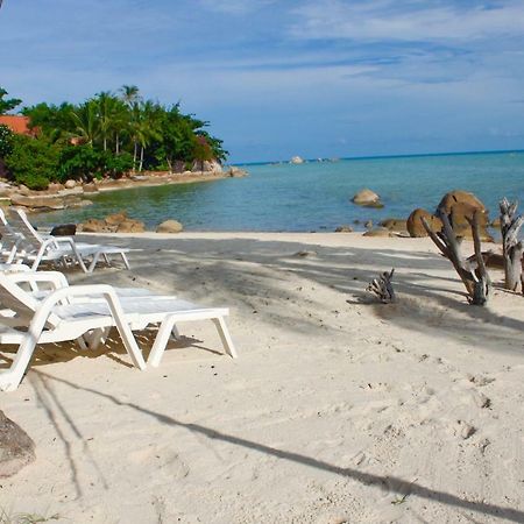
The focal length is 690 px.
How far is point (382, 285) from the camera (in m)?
6.379
